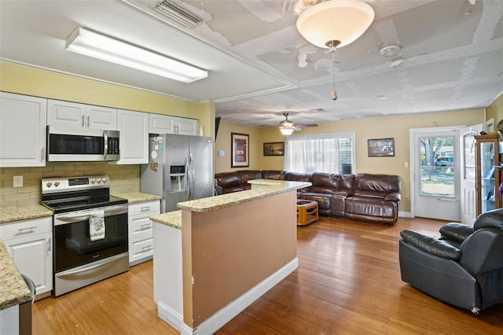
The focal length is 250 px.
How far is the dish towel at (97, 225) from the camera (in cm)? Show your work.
Edge pixels: (96, 211), (97, 240)
Physical size ≈ 32.7 cm
Size in the image = √((97 - 96)² + (240 - 211)²) = 29 px
Distance from the camera = focal length · physical size / size in the image = 250 · 32.7 / 29 = 281.9 cm
